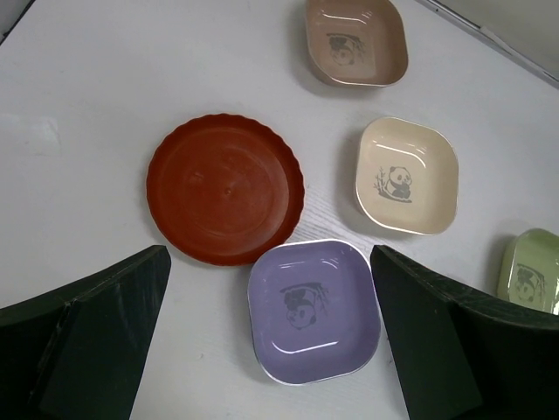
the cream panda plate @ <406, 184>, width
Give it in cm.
around 13.2 cm

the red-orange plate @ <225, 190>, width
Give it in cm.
around 17.3 cm

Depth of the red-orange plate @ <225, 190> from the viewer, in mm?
around 388 mm

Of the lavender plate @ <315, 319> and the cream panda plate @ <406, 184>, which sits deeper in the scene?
the cream panda plate

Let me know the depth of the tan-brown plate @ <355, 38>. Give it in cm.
around 47.4 cm

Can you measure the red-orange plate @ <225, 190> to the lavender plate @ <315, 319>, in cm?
around 17.9 cm

